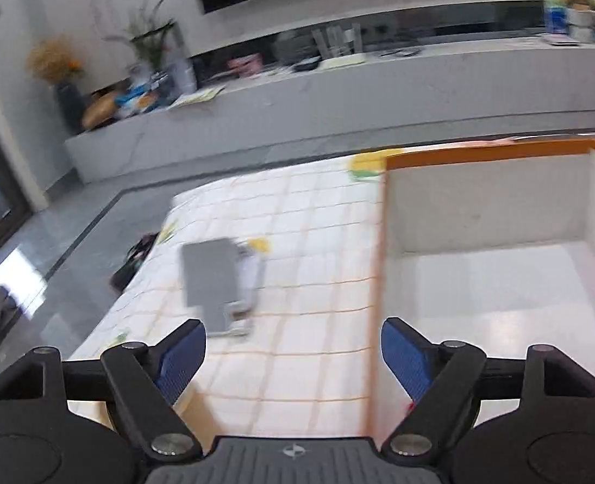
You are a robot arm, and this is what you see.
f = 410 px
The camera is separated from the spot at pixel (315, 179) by 0.57 m.
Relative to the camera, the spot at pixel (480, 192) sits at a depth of 0.34 m.
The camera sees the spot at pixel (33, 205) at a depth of 2.01 m.
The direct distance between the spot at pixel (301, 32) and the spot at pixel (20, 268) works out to 1.68 m.
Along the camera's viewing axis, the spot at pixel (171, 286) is 0.44 m out.
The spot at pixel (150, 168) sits 1.99 m from the camera.
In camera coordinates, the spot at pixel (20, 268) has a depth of 1.50 m.
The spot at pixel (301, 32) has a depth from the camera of 1.69 m.
